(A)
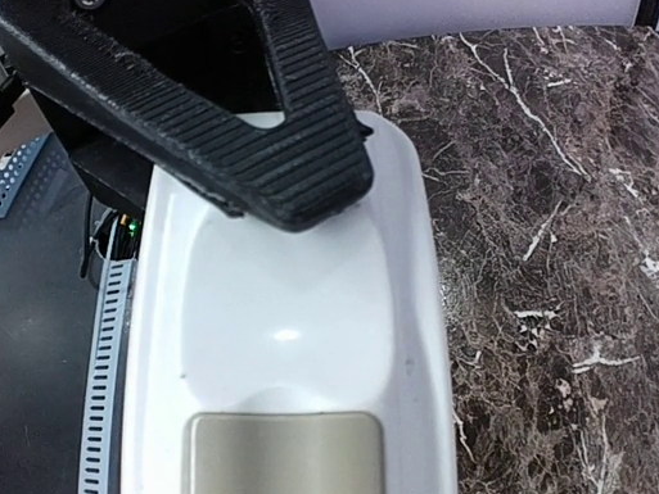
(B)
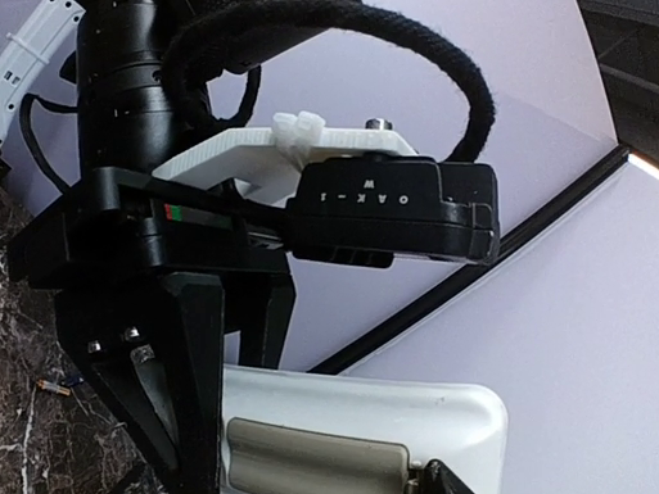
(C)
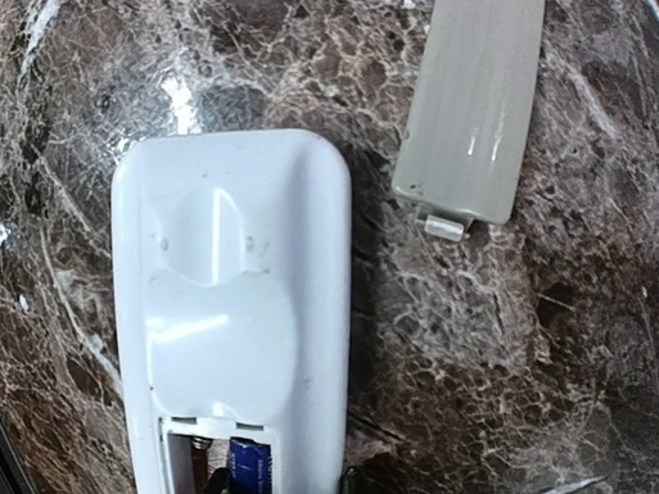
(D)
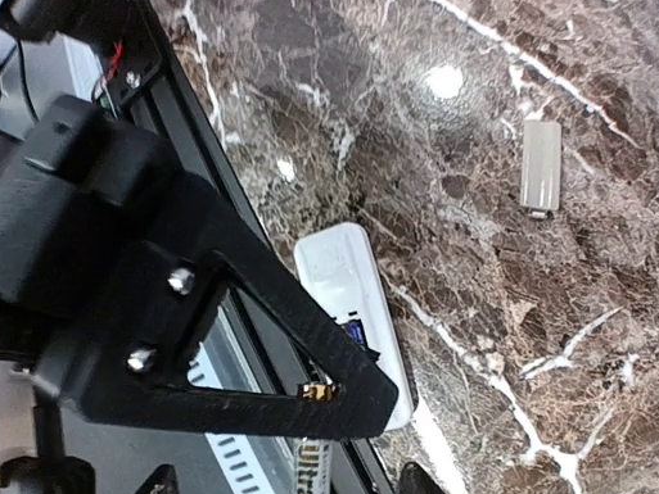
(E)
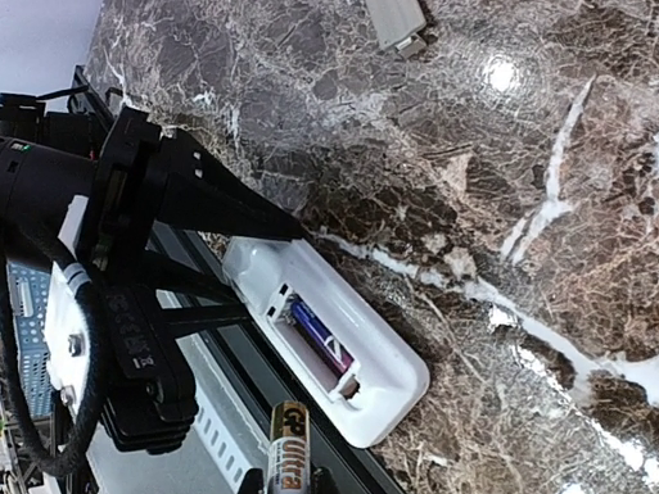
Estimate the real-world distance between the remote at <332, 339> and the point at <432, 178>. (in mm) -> 79 mm
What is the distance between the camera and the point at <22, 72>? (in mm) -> 516 mm
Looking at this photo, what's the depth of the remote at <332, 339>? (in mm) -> 186 mm
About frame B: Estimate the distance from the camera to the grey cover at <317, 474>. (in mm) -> 104 mm
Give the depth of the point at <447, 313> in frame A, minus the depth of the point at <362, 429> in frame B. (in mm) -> 276 mm
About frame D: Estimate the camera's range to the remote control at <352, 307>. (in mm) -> 263 mm
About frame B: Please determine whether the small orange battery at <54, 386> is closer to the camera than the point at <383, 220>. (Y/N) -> N
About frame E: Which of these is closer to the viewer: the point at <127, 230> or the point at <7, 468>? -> The point at <127, 230>
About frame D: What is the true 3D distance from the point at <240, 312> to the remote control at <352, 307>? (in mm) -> 96 mm
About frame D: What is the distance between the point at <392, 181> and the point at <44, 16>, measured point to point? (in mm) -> 320 mm
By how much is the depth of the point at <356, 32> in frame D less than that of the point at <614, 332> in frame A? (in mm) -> 45 mm
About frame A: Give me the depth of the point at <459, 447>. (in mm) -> 320 mm
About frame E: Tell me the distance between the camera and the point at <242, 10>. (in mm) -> 259 mm
